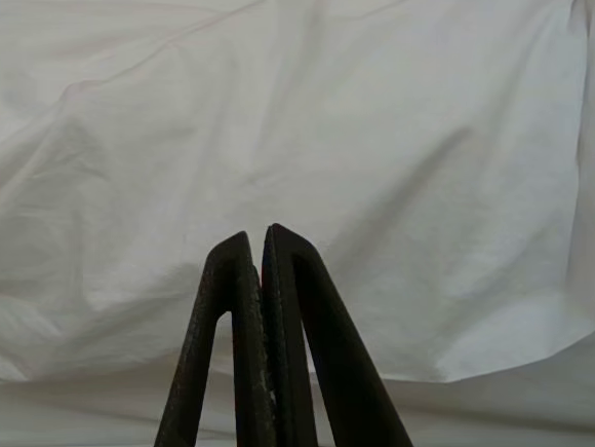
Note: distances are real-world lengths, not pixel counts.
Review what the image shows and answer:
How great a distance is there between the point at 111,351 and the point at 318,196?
140 mm

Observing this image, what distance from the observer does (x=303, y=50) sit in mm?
373

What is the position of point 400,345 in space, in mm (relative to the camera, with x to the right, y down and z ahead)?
(55, 66, 370)

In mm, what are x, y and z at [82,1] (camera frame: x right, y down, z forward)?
(-139, -144, 432)

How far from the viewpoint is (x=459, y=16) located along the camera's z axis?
0.40 m

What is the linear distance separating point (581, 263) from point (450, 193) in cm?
7.8

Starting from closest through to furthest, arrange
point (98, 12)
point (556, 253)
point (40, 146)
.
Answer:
point (40, 146), point (556, 253), point (98, 12)

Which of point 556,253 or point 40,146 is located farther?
point 556,253

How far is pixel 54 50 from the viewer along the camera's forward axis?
15.38 inches

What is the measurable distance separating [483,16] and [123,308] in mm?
254

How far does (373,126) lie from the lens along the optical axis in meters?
0.35

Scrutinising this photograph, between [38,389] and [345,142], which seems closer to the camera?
[345,142]

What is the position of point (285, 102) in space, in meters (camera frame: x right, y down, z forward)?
(-0.007, -0.063, 0.361)

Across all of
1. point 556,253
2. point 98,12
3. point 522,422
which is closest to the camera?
point 556,253

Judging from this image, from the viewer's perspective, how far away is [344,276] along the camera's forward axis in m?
0.36

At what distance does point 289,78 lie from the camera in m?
0.37

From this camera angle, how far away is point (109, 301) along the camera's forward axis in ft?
1.13

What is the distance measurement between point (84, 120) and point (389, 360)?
0.673 ft

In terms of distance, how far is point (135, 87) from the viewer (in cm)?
34.9

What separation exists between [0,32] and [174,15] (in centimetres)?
10.9

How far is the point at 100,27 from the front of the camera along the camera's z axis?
0.41 metres

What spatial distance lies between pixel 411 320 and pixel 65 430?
0.26 m

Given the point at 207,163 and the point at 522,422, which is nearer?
the point at 207,163
